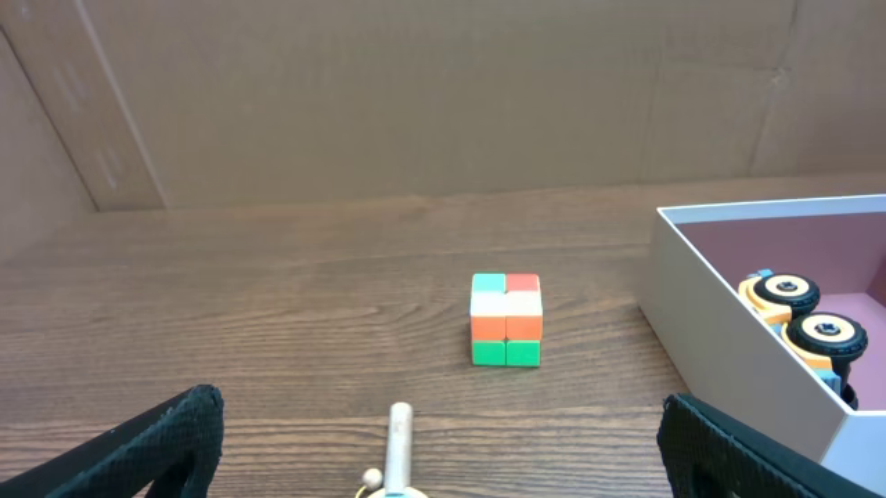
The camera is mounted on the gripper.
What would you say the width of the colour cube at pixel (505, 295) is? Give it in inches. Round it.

About 2 inches.

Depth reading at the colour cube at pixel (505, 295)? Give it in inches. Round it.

About 13 inches.

